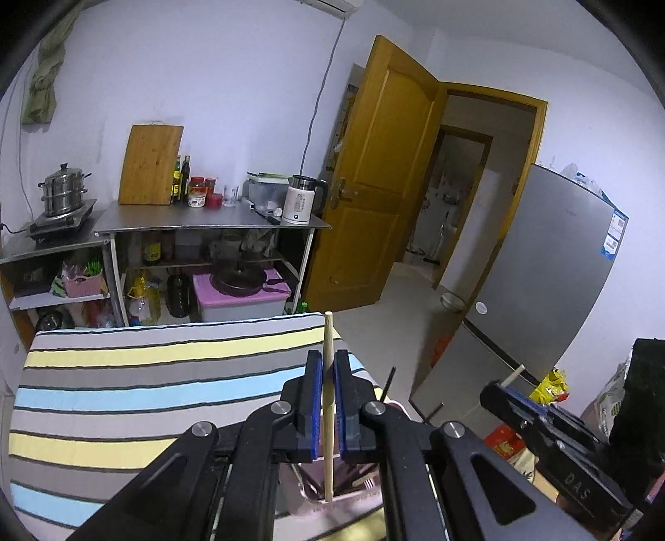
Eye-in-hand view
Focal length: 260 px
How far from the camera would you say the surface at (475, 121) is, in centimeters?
213
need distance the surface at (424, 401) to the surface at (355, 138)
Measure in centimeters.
152
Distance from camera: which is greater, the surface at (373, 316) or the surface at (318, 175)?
surface at (373, 316)
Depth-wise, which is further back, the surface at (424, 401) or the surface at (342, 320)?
surface at (342, 320)
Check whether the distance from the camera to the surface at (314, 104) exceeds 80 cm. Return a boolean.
True
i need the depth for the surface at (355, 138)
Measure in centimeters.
125
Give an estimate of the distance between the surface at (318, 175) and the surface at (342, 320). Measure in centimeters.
108
